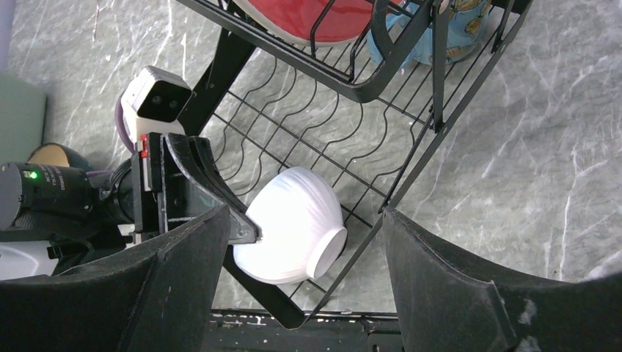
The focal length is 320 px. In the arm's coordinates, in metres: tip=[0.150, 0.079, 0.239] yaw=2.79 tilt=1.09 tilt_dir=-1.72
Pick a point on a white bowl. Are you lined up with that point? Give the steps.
White bowl: pixel (294, 209)
Going straight down, the gripper lands at: (388, 225)
Gap right in the picture ~ -0.058 m
Gap up in the picture ~ 0.011 m
Picture right, in the arm's axes = (cos(yaw), sin(yaw)) = (cos(2.79), sin(2.79)) = (-0.939, 0.344)
Picture up, in the arm's axes = (-sin(yaw), cos(yaw)) = (-0.344, -0.939)
Move = gap right * picture right + gap up * picture up = -0.058 * (-0.939, 0.344) + 0.011 * (-0.344, -0.939) = (0.051, -0.030) m
Goal = tip + move = (0.150, 0.079) + (0.051, -0.030) = (0.201, 0.049) m
Length of the move = sqrt(0.051**2 + (-0.030)**2) = 0.059 m
Lined up (within 0.02 m)? 0.059 >= 0.02, so no
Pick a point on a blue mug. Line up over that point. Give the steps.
Blue mug: pixel (458, 32)
Going straight down, the gripper lands at: (388, 225)
Gap right in the picture ~ 0.085 m
Gap up in the picture ~ 0.172 m
Picture right, in the arm's axes = (cos(yaw), sin(yaw)) = (cos(2.79), sin(2.79)) = (-0.939, 0.344)
Picture up, in the arm's axes = (-sin(yaw), cos(yaw)) = (-0.344, -0.939)
Move = gap right * picture right + gap up * picture up = 0.085 * (-0.939, 0.344) + 0.172 * (-0.344, -0.939) = (-0.139, -0.132) m
Goal = tip + move = (0.150, 0.079) + (-0.139, -0.132) = (0.011, -0.053) m
Length of the move = sqrt((-0.139)**2 + (-0.132)**2) = 0.192 m
Lined up already (within 0.02 m)? 0.192 >= 0.02, so no
